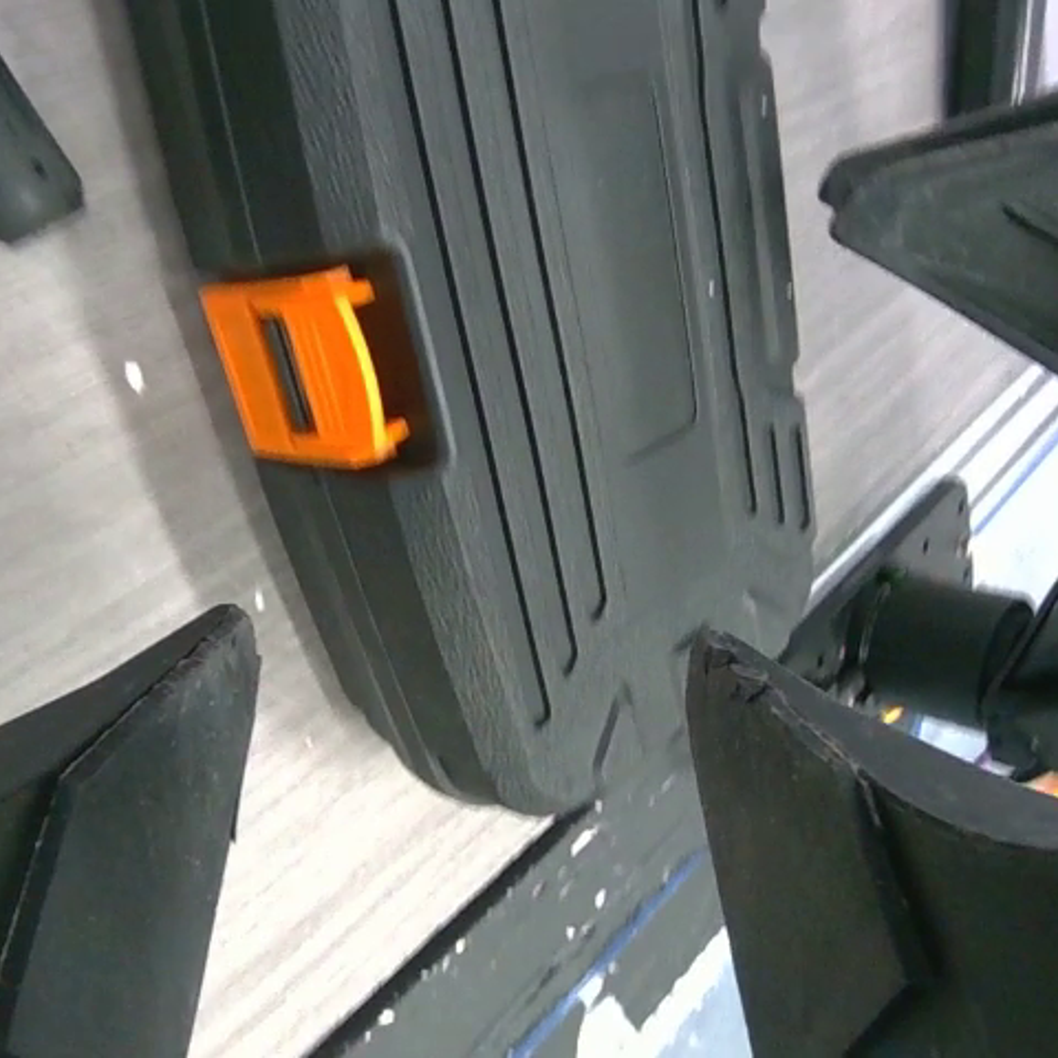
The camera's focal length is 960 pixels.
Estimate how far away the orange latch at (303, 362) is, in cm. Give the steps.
Real span ~ 3.7 cm
Endpoints: (282, 279), (331, 467)
Span in pixels = sqrt((331 - 282)**2 + (467 - 279)**2) = 194 px
Depth = focal length * real span / span in pixels = 960 * 3.7 / 194 = 18.3 cm
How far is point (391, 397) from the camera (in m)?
0.182
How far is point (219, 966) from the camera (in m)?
0.245
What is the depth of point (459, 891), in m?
0.299
